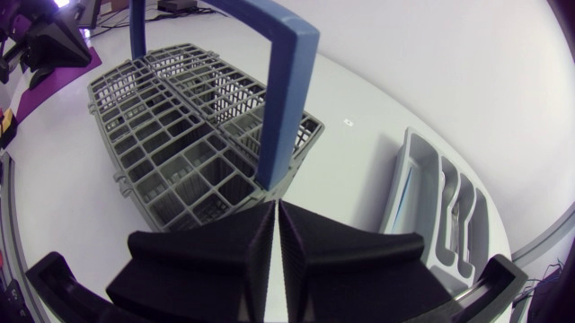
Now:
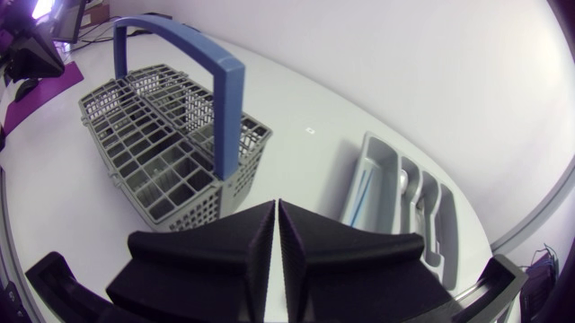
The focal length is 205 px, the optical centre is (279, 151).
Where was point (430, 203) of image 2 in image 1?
[465, 208]
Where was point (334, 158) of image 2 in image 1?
[374, 154]
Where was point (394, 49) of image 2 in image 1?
[433, 42]
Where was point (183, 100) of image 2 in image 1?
[213, 83]
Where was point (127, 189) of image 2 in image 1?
[137, 199]
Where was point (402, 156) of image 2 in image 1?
[442, 156]
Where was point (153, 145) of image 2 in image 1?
[173, 140]
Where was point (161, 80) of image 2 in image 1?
[186, 60]
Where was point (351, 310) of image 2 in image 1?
on the gripper
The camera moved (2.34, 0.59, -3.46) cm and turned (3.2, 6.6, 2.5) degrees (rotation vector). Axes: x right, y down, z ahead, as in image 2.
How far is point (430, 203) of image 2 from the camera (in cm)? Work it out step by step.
In image 1: (465, 208)
Lens distortion: too large to triangulate
Depth ≈ 34.1 cm
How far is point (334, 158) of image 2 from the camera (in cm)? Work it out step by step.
In image 1: (374, 154)
Lens distortion: too large to triangulate
Depth ≈ 39.8 cm
